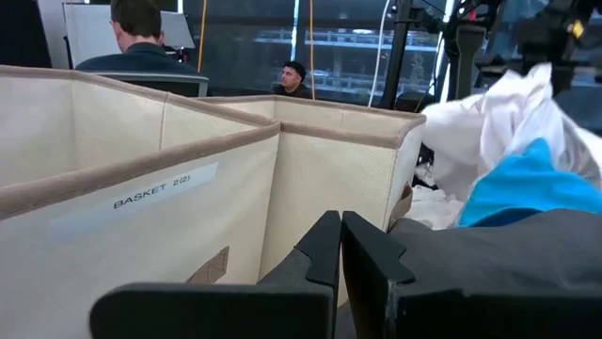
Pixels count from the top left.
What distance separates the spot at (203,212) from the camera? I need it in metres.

0.195 metres

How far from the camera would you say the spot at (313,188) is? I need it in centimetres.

28.0 centimetres

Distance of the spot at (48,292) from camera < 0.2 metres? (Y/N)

Y

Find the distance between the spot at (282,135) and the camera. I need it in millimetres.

277 millimetres

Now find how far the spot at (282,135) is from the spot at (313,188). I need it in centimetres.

5.6 centimetres

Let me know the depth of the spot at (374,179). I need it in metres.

0.258 metres

